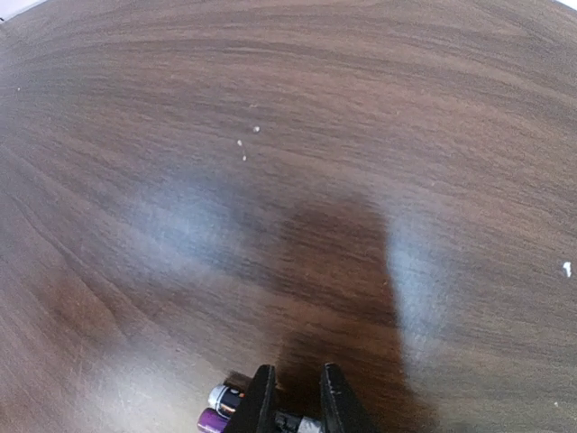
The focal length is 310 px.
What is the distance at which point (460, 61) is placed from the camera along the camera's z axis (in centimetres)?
10.8

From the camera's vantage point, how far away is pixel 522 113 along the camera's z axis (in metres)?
0.098

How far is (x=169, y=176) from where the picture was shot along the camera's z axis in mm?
123

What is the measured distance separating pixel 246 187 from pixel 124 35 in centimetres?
14.8

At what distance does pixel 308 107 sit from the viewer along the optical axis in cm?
11.6

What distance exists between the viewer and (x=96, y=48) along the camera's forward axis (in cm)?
16.1

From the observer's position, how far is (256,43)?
129 mm

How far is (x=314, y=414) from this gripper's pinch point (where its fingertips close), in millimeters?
17

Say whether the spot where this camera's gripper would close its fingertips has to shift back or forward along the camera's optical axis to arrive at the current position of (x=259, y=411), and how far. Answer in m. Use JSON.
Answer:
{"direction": "back", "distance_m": 0.020}

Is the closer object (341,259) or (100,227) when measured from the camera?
(341,259)

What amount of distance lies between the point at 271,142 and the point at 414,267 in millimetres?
70

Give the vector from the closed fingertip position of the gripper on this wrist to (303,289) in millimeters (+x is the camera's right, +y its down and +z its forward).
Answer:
(2, -29, 11)

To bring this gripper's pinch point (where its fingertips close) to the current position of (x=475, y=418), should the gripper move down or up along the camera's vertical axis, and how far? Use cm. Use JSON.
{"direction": "down", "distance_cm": 1.9}

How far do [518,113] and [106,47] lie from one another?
23.8cm

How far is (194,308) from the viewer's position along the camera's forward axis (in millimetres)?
109

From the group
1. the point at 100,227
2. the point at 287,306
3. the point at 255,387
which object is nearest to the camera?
the point at 255,387

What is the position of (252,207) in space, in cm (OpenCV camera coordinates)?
(-1.5, -0.3, 11.2)

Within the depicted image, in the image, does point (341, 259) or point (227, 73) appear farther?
point (227, 73)

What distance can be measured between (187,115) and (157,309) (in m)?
0.085

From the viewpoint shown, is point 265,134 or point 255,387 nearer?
point 255,387

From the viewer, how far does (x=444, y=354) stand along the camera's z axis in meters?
0.088

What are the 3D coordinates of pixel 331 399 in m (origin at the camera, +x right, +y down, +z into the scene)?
(0.011, 0.052, 0.075)

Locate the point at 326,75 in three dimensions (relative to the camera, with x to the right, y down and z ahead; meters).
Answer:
(0.014, -0.058, 0.118)

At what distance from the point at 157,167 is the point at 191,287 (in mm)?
55

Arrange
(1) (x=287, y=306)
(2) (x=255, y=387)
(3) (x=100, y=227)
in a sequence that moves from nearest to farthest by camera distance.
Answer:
(2) (x=255, y=387), (1) (x=287, y=306), (3) (x=100, y=227)

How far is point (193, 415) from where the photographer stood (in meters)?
0.100

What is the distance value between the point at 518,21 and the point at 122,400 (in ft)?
0.885
